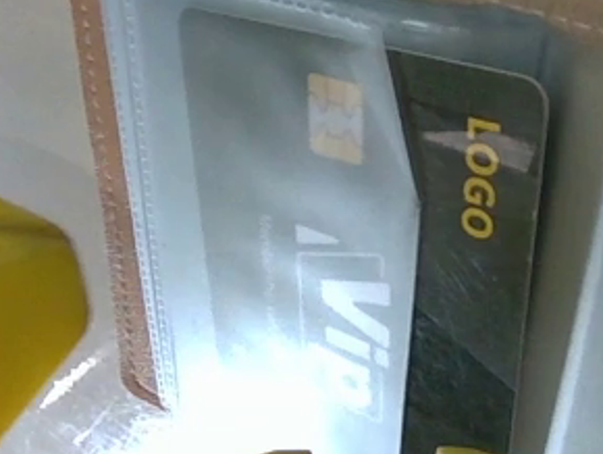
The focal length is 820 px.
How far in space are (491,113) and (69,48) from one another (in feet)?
0.300

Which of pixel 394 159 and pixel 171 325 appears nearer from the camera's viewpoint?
pixel 394 159

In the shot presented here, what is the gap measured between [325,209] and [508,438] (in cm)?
4.0

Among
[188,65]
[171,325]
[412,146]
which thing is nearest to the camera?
[412,146]

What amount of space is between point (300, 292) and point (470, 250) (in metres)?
0.033

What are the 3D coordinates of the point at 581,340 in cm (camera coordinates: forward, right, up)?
(9.7, 3.4, -1.4)

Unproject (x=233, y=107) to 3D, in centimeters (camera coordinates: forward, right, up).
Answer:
(11.7, -0.9, 1.7)

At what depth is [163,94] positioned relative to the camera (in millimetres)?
128

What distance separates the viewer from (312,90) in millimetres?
106

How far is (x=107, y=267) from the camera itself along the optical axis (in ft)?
0.585

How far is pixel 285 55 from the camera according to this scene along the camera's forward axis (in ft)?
0.350

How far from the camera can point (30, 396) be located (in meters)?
0.114

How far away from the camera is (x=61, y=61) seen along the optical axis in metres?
0.157

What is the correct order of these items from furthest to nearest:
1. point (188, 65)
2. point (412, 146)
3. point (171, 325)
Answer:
point (171, 325) → point (188, 65) → point (412, 146)

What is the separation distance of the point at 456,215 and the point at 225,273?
4.9 cm

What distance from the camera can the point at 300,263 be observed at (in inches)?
4.80

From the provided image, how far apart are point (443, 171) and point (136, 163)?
0.215ft

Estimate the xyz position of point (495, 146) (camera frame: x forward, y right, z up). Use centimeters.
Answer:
(9.3, 2.3, 0.9)

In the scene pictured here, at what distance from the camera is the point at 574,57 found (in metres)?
0.090

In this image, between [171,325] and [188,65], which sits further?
[171,325]

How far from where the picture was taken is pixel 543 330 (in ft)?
0.328

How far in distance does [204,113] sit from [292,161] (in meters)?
0.018
